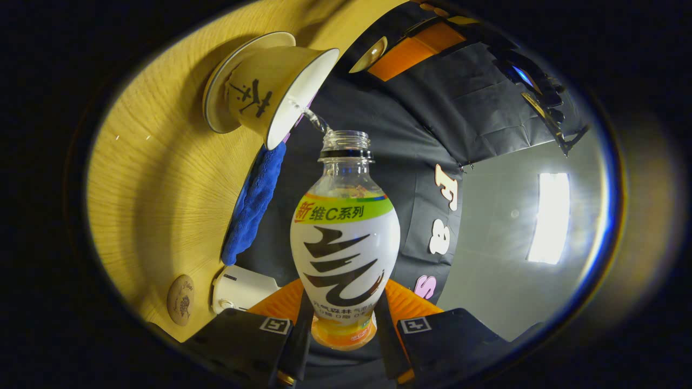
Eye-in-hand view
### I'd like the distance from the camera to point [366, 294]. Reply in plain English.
The camera is 8.2 cm from point [366, 294].

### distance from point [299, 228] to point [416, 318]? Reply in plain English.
Around 8.0 cm, point to point.

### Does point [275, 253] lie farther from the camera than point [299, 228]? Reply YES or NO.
YES

